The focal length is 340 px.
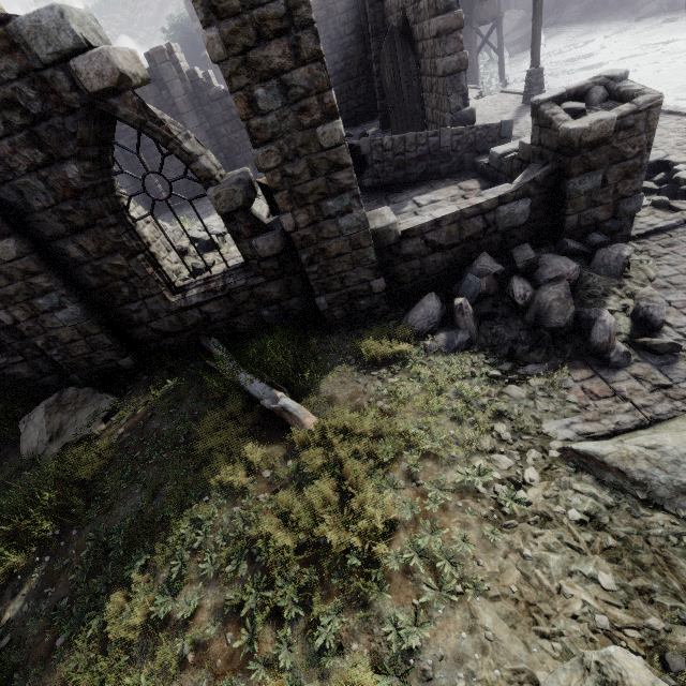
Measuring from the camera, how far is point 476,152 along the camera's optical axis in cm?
1006

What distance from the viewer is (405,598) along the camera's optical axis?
320cm

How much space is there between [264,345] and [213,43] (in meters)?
4.24

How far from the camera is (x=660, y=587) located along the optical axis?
116 inches

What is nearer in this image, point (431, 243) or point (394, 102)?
point (431, 243)

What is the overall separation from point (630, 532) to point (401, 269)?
5.03m

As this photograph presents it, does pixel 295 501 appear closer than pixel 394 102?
Yes

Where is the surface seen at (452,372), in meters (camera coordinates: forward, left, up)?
(5.32, -1.70, -0.46)

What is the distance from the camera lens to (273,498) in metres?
4.19

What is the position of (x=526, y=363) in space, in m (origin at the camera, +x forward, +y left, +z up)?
(5.25, -2.82, -0.32)

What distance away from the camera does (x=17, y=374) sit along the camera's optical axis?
24.1 feet

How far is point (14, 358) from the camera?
23.3ft

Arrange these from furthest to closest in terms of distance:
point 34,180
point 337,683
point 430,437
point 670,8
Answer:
point 670,8 → point 34,180 → point 430,437 → point 337,683

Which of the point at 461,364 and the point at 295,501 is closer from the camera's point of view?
the point at 295,501

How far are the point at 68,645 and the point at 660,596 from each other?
5807mm

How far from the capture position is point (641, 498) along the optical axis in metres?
3.47

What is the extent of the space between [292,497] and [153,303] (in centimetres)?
475

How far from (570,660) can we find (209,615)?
10.6 feet

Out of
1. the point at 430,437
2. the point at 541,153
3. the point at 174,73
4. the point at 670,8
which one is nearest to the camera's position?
the point at 430,437

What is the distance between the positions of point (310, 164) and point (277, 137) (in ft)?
1.89

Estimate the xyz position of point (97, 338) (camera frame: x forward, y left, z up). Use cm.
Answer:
(660, 473, 9)

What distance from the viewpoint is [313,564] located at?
11.6ft

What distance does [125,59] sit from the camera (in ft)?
15.1
